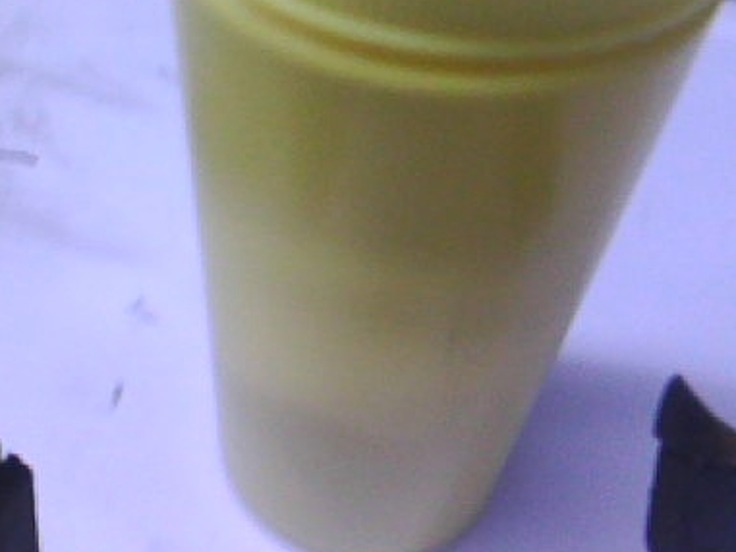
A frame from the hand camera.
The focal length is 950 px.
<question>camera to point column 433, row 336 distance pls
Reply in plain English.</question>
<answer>Estimated at 5.3 inches.</answer>
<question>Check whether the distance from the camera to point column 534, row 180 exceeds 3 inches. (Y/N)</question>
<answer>Y</answer>
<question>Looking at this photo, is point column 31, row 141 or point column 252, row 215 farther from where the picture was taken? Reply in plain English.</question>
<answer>Farther: point column 31, row 141</answer>
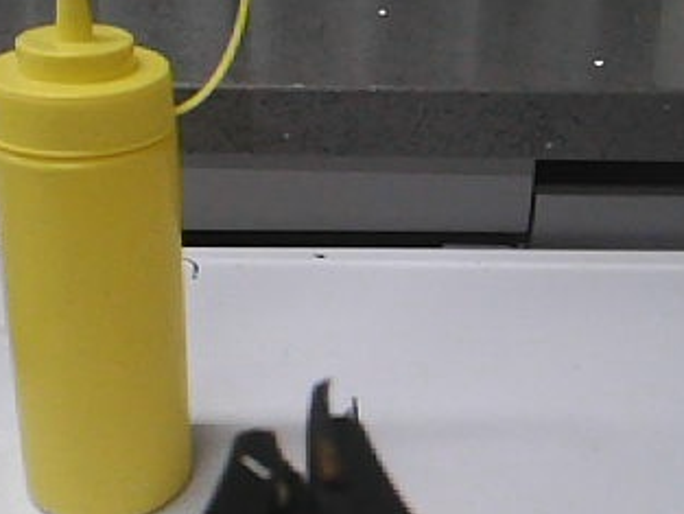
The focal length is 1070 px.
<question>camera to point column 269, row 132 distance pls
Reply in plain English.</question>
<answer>Estimated at 22.2 inches.</answer>
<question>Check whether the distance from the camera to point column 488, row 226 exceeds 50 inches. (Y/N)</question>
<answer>N</answer>
